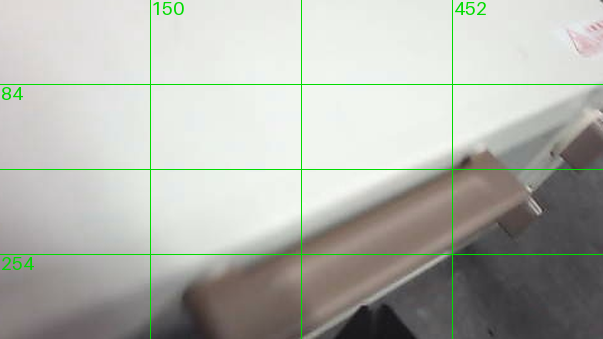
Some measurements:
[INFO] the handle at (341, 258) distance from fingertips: 5.7 centimetres
